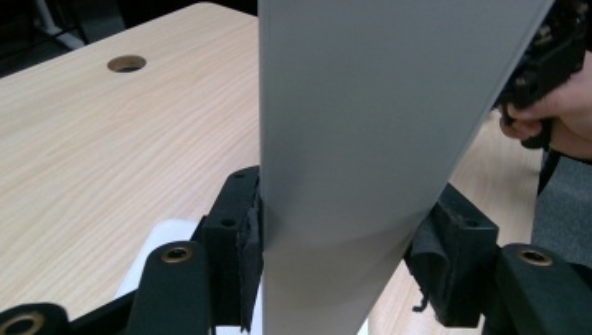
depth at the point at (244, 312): 8.0 cm
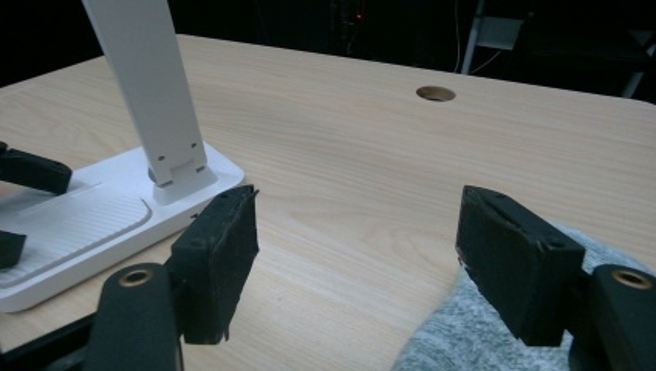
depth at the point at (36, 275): 19.6 cm
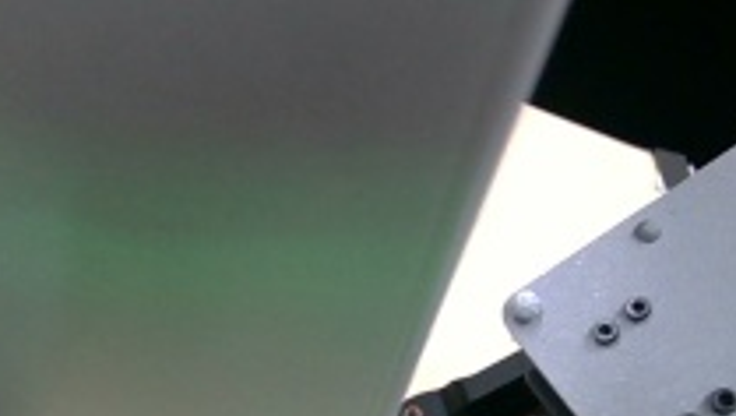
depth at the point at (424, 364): 32.4 cm
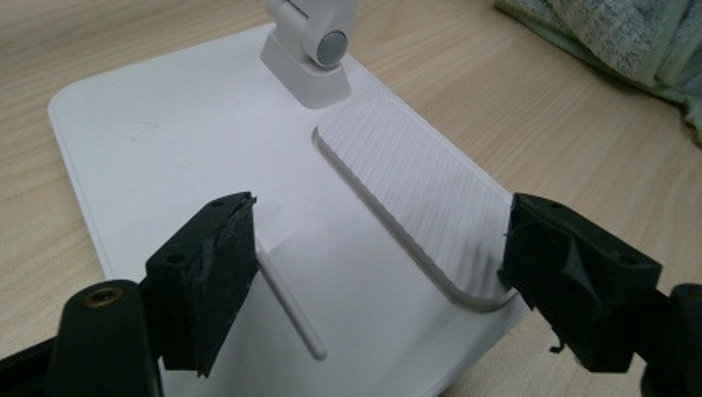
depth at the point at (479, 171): 12.4 cm
